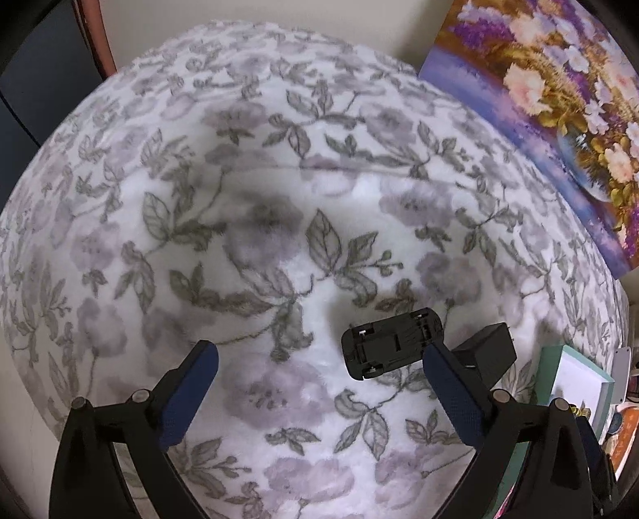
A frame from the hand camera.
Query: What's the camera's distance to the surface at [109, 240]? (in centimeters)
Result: Roughly 16.6 centimeters from the viewpoint.
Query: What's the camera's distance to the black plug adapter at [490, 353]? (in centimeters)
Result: Roughly 14.6 centimeters from the viewpoint.
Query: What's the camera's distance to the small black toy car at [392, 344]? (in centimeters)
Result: Roughly 14.6 centimeters from the viewpoint.
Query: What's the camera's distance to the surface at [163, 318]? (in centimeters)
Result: Roughly 15.5 centimeters from the viewpoint.
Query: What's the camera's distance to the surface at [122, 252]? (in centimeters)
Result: Roughly 16.5 centimeters from the viewpoint.
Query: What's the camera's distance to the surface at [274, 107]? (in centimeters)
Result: Roughly 23.0 centimeters from the viewpoint.
